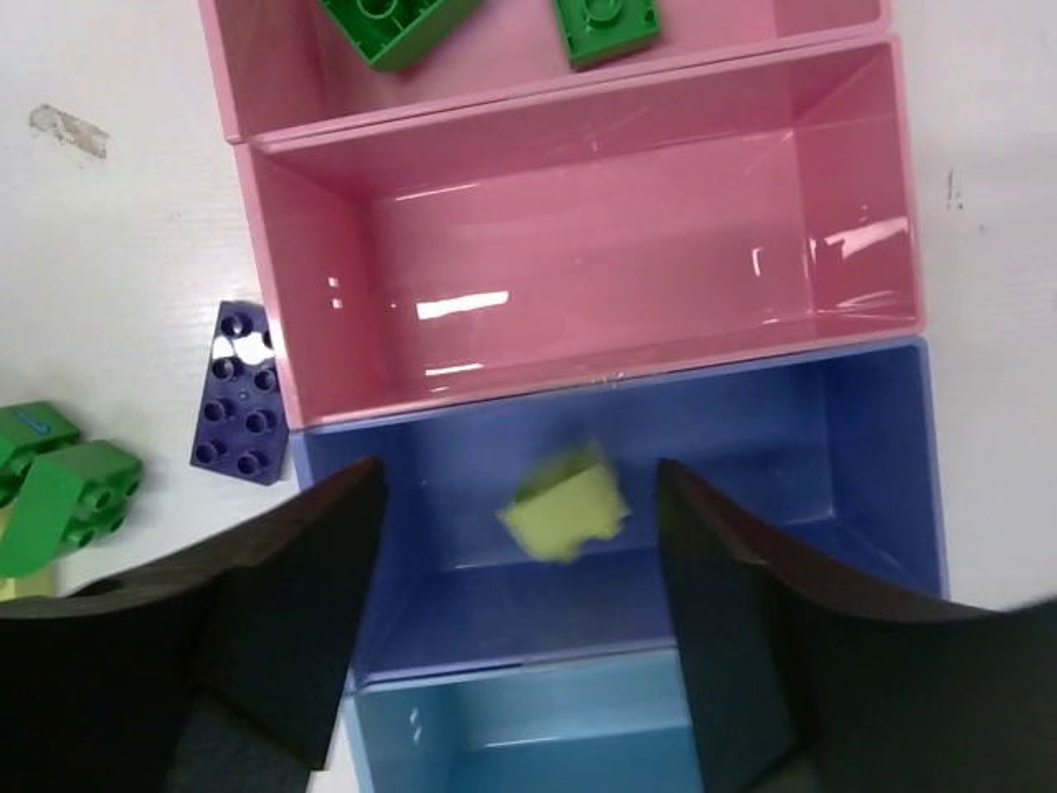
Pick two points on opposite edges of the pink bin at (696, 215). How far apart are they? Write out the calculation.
True size ≈ 16.4 cm
Edge pixels: (263, 284), (911, 182)
Size in pixels = √((911 - 263)² + (284 - 182)²) = 656 px
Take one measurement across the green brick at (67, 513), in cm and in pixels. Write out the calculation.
True size ≈ 4.7 cm
Edge pixels: (43, 567), (100, 441)
Size in pixels = √((100 - 43)² + (567 - 441)²) = 138 px
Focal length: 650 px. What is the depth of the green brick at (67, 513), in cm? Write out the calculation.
Distance from the camera = focal length · true size / size in pixels = 650 · 4.7 / 138 = 22.1 cm
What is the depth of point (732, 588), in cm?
8.9
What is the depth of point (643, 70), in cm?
16.0
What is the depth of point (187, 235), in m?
0.239
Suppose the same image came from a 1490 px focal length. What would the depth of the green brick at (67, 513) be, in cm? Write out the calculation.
Distance from the camera = focal length · true size / size in pixels = 1490 · 4.7 / 138 = 50.7 cm
